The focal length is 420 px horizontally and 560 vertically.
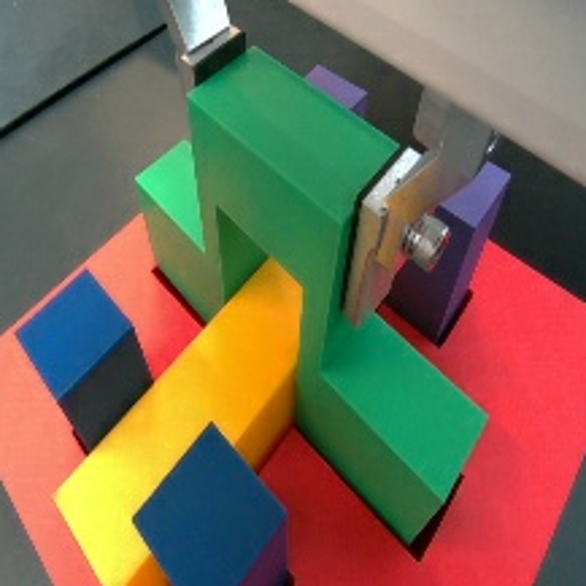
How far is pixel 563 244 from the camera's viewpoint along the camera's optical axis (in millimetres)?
277

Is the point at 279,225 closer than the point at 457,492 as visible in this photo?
Yes

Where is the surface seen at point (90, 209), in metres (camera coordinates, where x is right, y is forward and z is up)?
(-0.161, 0.325, 0.050)

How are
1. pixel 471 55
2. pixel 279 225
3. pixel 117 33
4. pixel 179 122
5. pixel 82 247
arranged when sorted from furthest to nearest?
1. pixel 117 33
2. pixel 179 122
3. pixel 82 247
4. pixel 279 225
5. pixel 471 55

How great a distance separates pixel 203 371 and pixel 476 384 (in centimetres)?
12.0

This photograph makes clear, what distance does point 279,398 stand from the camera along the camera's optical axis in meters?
0.163

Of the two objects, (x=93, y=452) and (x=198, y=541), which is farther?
(x=93, y=452)

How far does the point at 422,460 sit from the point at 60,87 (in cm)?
41.6

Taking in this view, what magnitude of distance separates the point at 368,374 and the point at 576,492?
14.7 cm

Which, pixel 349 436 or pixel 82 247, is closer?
pixel 349 436

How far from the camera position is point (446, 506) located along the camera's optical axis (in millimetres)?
179

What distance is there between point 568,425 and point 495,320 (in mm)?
45

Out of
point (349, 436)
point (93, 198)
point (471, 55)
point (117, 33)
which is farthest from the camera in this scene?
point (117, 33)

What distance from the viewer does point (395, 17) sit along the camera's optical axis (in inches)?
2.93

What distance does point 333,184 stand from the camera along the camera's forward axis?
0.386 ft

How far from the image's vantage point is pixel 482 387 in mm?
190

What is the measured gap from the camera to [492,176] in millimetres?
174

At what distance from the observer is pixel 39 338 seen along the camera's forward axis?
13.6cm

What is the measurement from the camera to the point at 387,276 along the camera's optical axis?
134 millimetres

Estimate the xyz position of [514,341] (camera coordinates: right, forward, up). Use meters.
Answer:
(0.103, 0.201, -0.017)

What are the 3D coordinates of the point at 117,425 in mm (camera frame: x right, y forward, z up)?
(-64, 149, -36)

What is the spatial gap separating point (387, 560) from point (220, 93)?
13.8cm

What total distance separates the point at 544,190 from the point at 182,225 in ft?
0.737
